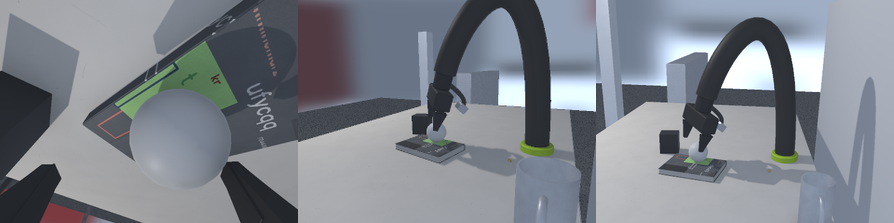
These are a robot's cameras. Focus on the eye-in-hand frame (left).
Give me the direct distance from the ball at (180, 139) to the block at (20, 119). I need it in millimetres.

around 130 mm

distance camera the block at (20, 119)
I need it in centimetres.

around 11.4 cm

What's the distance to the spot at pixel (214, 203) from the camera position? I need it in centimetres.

around 28.3 cm

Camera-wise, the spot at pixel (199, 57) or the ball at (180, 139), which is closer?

the ball at (180, 139)

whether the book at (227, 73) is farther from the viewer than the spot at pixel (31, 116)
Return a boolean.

false

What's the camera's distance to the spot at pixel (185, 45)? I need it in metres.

around 0.091 m

